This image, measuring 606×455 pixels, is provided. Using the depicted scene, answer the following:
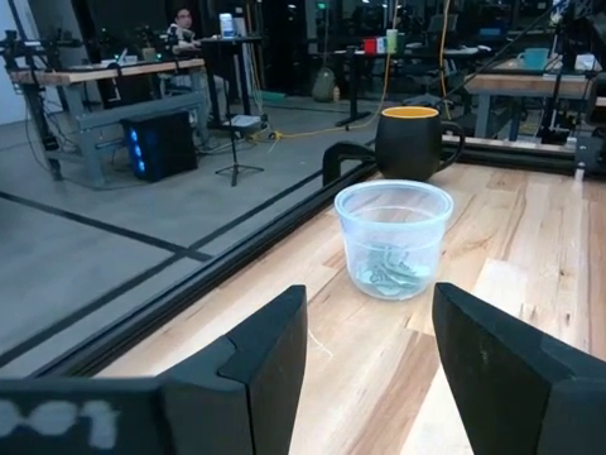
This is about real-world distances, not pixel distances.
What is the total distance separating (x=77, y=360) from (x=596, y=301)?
431 millimetres

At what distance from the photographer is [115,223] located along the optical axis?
9.268 ft

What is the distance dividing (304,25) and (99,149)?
349.8cm

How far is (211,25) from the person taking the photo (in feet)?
13.995

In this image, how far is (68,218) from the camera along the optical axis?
297.6cm

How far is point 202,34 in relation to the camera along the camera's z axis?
13.950 feet

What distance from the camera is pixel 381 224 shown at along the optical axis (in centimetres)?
31.5

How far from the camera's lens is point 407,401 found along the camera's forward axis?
270 mm

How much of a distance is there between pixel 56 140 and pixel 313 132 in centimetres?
255.2

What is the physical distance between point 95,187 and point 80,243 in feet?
3.528

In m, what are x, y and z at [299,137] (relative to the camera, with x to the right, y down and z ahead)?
(-0.024, -1.016, 4.638)

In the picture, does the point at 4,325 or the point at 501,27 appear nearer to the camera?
the point at 4,325

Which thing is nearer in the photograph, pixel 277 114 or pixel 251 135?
pixel 251 135

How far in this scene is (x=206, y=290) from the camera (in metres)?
0.404

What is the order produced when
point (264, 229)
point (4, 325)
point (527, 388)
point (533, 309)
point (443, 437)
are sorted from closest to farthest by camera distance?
point (527, 388), point (443, 437), point (533, 309), point (264, 229), point (4, 325)

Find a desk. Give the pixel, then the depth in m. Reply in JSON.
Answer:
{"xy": [171, 66], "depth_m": 3.599}

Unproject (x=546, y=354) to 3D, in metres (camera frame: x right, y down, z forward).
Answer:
(0.040, 0.021, 0.063)

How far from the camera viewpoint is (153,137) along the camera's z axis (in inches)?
135.07
